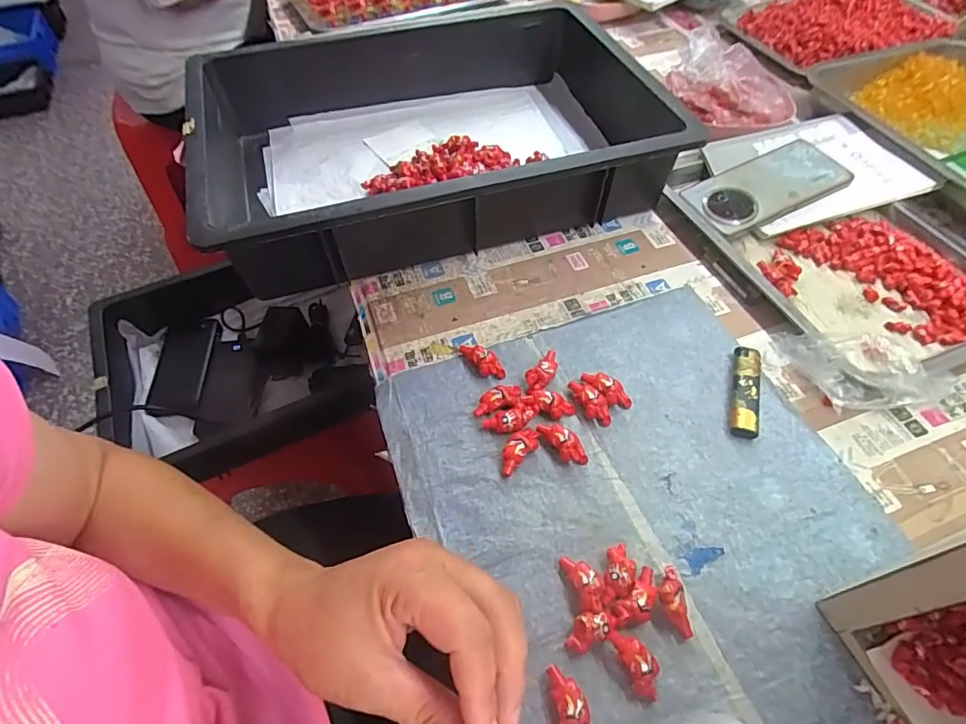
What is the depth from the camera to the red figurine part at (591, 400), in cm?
38.8
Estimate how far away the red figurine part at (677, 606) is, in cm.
30.5
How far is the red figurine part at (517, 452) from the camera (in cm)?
36.5
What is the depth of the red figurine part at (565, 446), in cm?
36.8
